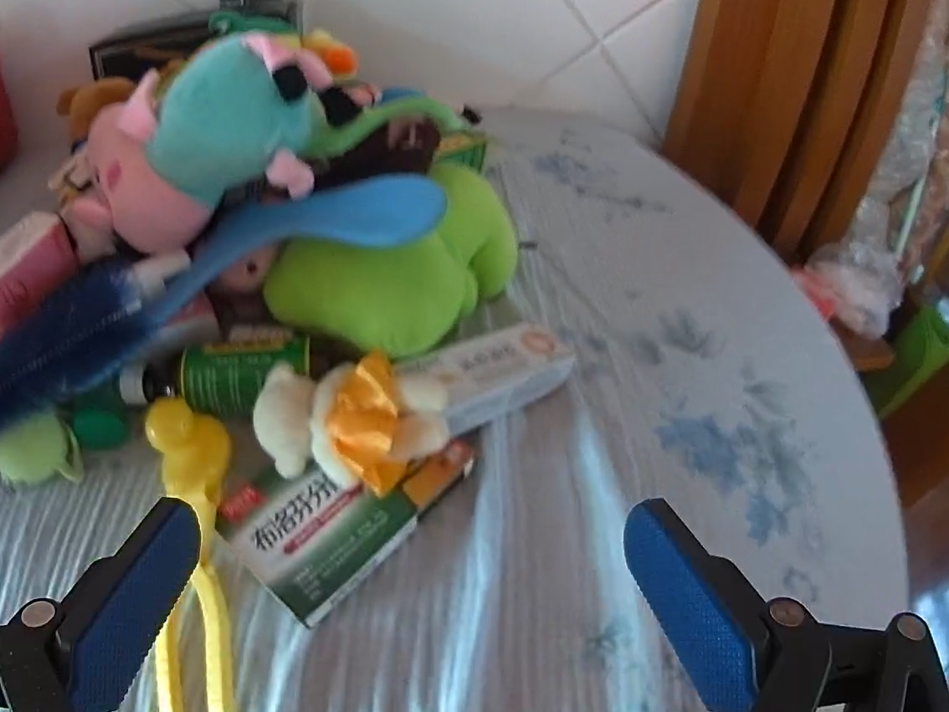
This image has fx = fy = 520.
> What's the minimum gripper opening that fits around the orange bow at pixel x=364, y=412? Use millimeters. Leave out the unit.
35
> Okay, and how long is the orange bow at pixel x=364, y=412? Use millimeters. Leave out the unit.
63
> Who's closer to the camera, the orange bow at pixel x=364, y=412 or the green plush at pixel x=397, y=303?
orange bow
